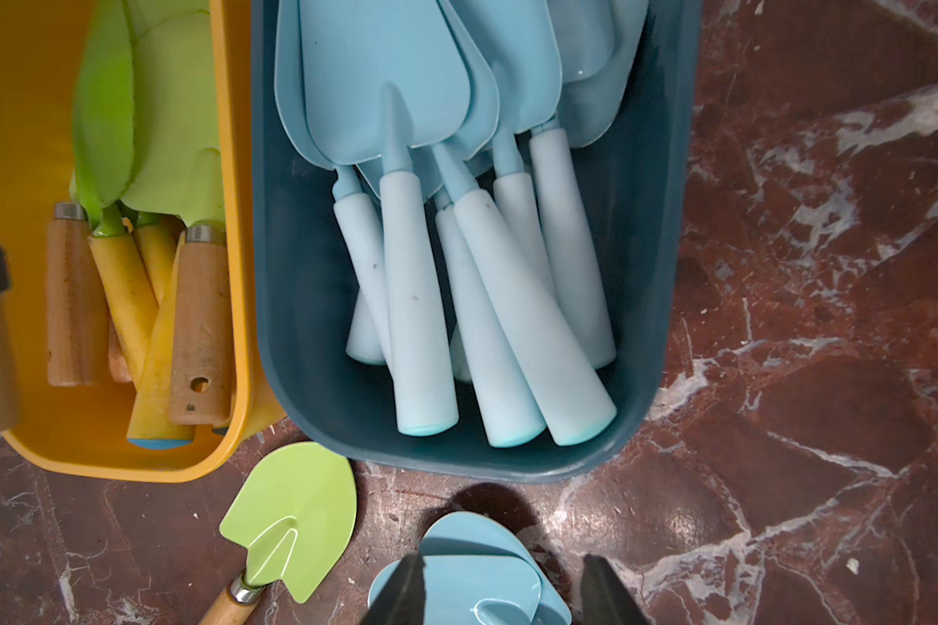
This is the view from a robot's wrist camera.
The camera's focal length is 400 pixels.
Would the right arm have the shorter reach to the light wooden handle at (201, 389), if arms stood at the photo's left and right edges? Answer: no
Suppose a toy car drives from the light wooden handle at (201, 389) straight to the photo's right side. Does it have to cross the middle of the photo? Answer: yes
With y measured upward from the image's bottom edge, is the y of the light wooden handle at (201, 389) less than the y of the white handle at (566, 229)? Answer: yes
